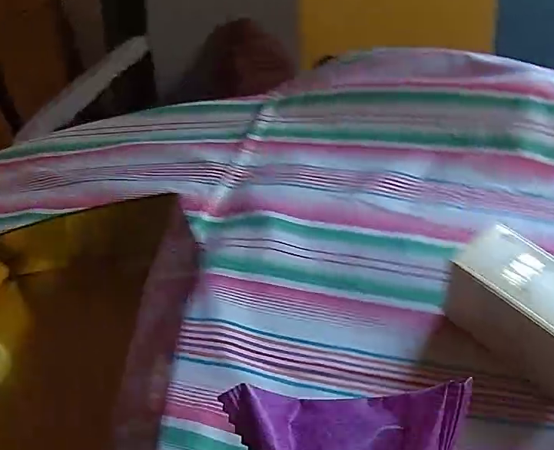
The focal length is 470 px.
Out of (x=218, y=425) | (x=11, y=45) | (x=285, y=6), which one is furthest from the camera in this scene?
(x=11, y=45)

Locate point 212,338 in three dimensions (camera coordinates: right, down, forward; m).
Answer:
(-0.044, 0.074, 0.307)

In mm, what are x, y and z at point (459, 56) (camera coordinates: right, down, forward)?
(192, -201, 485)

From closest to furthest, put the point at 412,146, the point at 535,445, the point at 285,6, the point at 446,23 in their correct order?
1. the point at 535,445
2. the point at 412,146
3. the point at 446,23
4. the point at 285,6

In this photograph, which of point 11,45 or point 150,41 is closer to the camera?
point 150,41

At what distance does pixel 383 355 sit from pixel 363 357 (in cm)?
1.3

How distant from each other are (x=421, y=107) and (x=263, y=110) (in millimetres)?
172

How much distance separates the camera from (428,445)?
8.9 centimetres

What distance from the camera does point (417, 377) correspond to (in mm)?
262

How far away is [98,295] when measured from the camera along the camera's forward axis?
36.9 centimetres

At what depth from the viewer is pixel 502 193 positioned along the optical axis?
376 mm

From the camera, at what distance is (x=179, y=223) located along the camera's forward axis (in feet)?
1.094

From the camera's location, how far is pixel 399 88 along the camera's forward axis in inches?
18.18

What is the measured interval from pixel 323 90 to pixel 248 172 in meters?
0.134

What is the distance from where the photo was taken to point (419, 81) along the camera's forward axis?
1.490 feet

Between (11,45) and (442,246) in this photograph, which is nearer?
(442,246)

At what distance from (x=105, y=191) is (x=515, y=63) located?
1.489ft

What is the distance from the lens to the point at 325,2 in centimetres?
89.5

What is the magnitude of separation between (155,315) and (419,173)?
0.258 metres

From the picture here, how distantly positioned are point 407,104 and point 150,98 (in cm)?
86.2

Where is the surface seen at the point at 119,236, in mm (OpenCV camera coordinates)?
(-133, 4, 386)

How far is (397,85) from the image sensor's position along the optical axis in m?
0.462

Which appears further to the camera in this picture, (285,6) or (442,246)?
(285,6)
